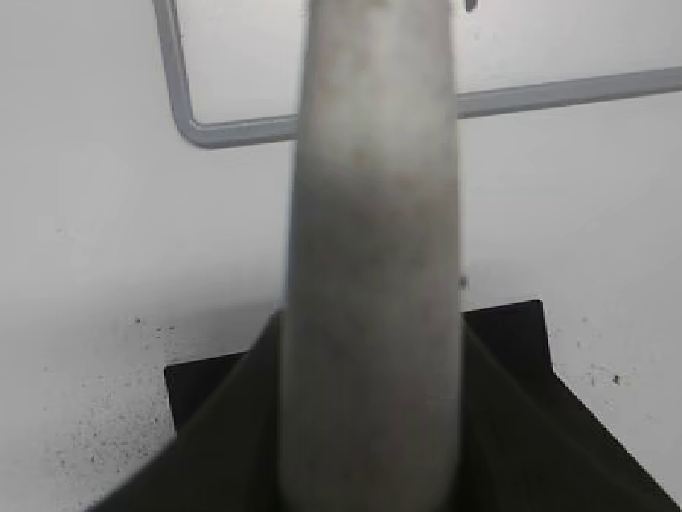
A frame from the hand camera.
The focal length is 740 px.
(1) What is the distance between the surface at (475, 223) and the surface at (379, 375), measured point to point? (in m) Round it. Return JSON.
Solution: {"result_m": 0.23}
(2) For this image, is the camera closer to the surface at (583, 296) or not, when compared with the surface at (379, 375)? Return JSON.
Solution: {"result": false}
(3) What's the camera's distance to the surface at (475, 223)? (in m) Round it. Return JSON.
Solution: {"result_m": 0.31}
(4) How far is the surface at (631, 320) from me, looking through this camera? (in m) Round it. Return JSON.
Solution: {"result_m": 0.31}
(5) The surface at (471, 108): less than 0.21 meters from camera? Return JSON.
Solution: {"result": false}
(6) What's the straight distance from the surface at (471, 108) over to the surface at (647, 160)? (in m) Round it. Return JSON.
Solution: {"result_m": 0.08}
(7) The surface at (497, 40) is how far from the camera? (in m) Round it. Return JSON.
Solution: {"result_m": 0.29}
